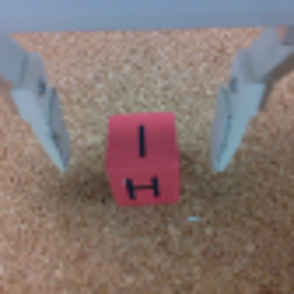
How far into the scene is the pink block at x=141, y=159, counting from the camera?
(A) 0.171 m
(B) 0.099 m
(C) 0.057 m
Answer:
(A) 0.171 m
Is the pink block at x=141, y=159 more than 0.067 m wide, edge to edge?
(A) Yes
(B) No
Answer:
(B) No
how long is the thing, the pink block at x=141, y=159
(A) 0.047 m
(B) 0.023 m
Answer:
(A) 0.047 m
